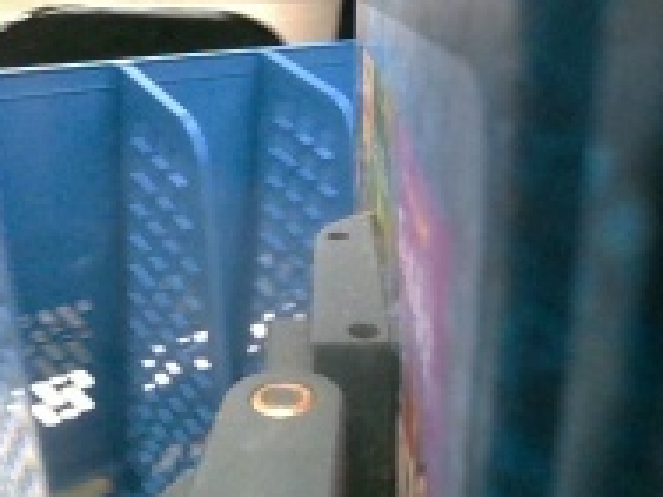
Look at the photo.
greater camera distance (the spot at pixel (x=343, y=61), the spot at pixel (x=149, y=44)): spot at pixel (x=149, y=44)
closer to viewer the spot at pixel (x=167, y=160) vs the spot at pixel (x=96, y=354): spot at pixel (x=167, y=160)
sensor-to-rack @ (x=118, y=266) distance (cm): 42.2
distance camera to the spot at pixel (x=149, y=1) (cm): 166.9
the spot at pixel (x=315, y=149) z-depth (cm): 40.0
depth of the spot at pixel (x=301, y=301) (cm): 44.1
